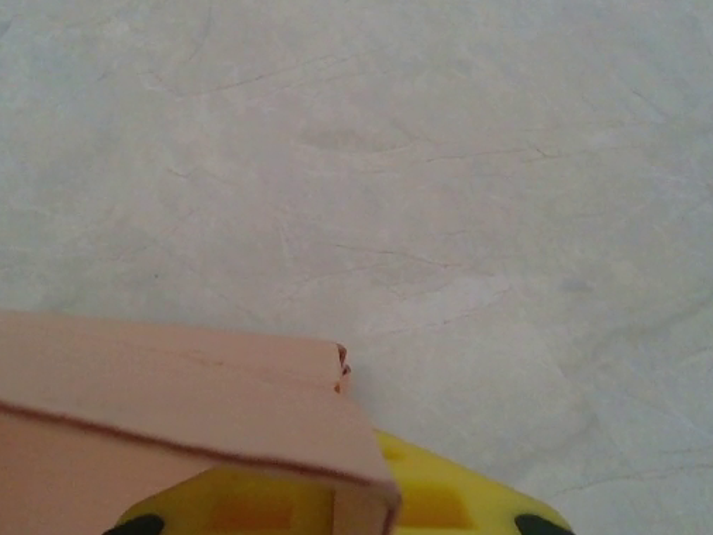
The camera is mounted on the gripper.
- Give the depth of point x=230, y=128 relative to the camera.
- 24.5 centimetres
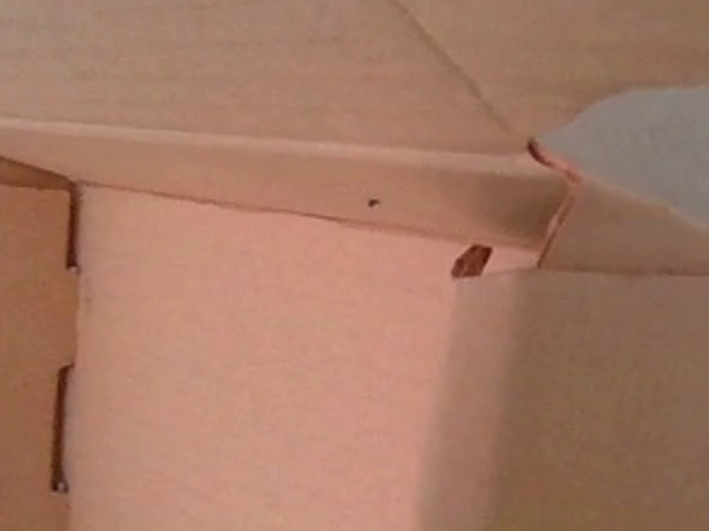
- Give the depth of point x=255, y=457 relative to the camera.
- 15.3 centimetres
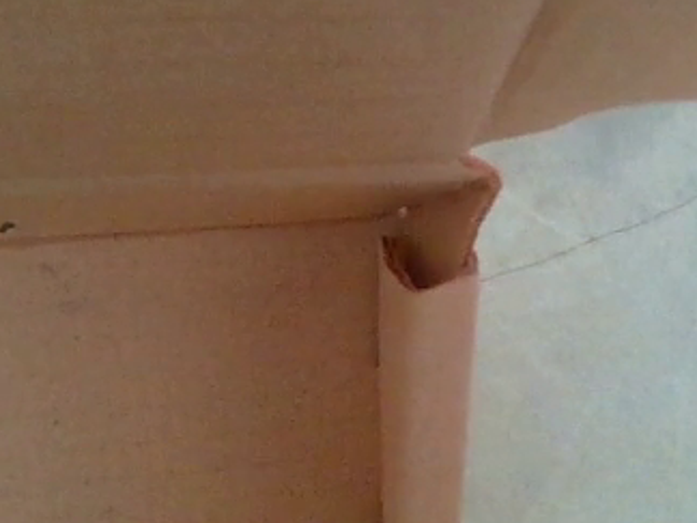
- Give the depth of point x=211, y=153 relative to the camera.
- 9.3 centimetres
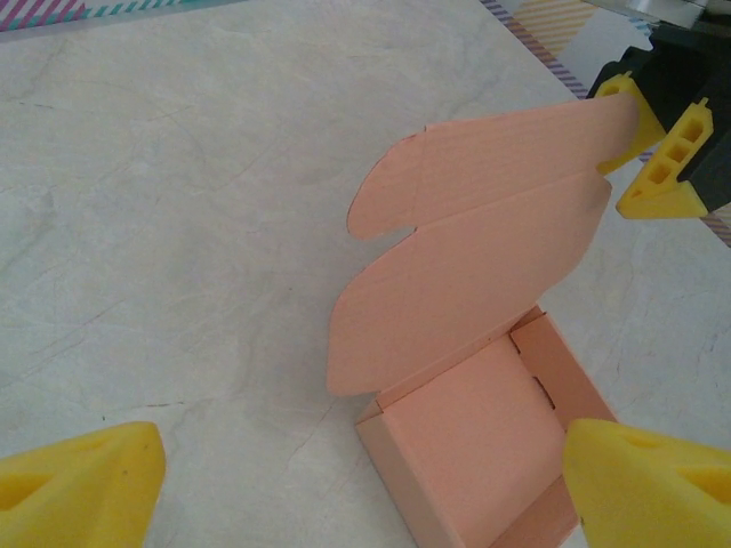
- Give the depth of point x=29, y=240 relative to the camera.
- 24.2 centimetres
